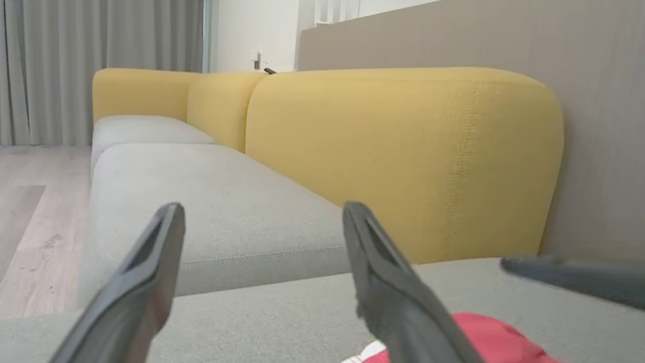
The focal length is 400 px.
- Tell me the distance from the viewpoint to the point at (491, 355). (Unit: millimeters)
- 309 millimeters
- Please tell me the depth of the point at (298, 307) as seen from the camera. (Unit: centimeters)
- 43.6 centimeters
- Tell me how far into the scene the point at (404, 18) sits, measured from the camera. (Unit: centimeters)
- 133.9 centimeters
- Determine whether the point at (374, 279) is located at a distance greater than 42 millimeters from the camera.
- Yes
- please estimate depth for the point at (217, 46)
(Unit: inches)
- 124.1 inches
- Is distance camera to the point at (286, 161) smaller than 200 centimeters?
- Yes
